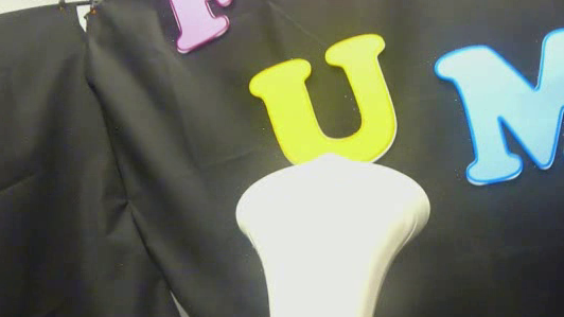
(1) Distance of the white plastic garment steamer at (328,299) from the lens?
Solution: Approximately 4 inches.
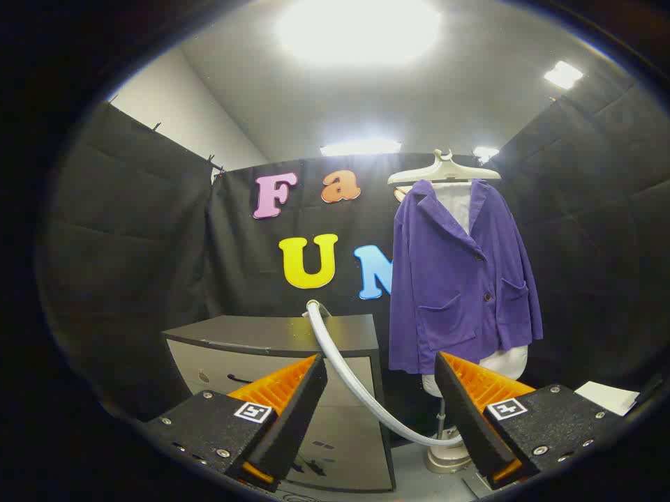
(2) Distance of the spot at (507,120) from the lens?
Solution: Approximately 64 inches.
